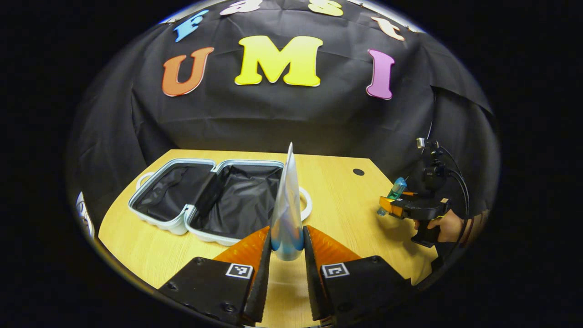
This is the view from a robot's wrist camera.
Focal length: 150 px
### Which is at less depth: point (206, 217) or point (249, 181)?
Point (206, 217)

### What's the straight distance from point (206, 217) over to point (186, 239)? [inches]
~3.7 in

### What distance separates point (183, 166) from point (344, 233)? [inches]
~22.7 in

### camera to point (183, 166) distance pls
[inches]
~16.6 in

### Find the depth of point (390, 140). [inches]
~23.5 in

